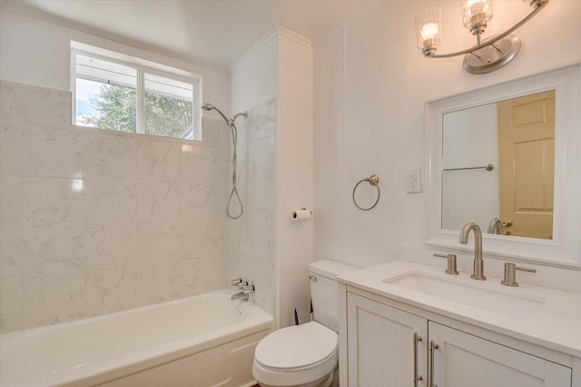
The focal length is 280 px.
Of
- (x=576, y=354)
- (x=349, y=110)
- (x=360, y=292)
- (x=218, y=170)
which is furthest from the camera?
(x=218, y=170)

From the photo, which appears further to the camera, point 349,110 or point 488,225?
point 349,110

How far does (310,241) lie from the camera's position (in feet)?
7.09

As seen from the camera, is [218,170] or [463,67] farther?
[218,170]

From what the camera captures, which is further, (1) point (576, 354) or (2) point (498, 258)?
(2) point (498, 258)

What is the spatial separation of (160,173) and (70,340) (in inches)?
51.2

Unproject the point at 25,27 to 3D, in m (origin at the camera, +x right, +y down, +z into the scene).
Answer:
(-1.74, -1.09, 1.83)

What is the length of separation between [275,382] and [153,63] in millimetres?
2469

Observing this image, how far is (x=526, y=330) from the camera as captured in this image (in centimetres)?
73

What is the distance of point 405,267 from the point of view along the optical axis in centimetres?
141

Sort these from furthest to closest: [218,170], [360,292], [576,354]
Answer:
[218,170]
[360,292]
[576,354]

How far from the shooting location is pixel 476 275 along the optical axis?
1182mm

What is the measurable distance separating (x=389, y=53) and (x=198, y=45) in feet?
4.90

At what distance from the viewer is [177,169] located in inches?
93.6

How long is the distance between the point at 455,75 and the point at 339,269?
4.06ft

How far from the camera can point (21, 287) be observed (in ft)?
5.97

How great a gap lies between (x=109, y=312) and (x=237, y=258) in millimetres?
1017

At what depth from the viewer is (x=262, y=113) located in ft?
7.02

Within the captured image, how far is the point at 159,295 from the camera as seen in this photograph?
7.50 feet

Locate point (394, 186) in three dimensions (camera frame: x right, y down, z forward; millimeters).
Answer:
(604, -40, 1618)

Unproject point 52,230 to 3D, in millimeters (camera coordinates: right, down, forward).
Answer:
(-1626, 251, 1901)

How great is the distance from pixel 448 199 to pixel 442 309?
0.68 metres

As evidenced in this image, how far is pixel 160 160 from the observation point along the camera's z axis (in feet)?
7.55
